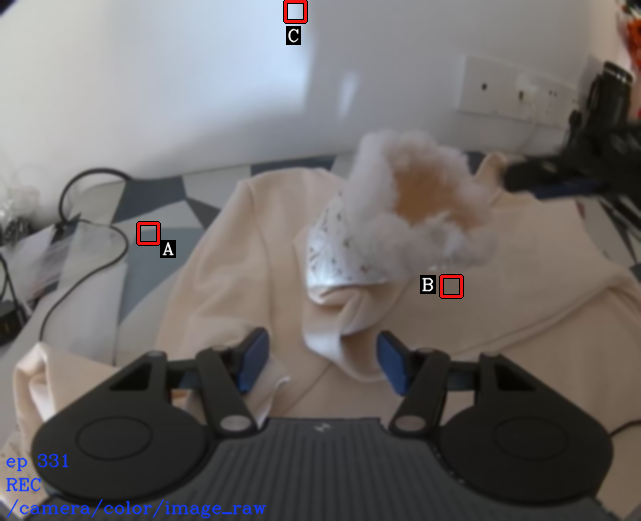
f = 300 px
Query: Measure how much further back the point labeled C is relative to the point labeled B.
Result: 47 millimeters
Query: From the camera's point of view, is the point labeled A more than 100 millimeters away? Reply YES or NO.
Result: YES
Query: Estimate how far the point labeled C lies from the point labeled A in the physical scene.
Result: 291 millimeters
